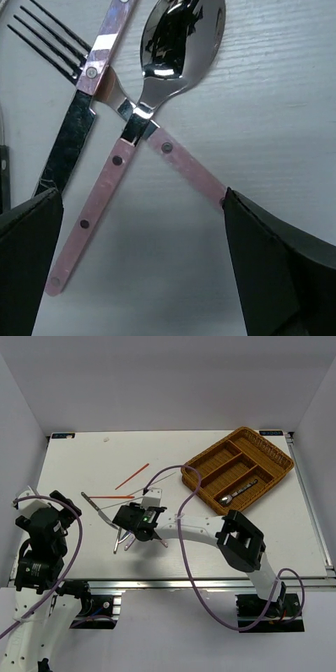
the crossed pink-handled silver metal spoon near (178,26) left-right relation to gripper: Right
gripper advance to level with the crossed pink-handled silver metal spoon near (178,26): 7.9 cm
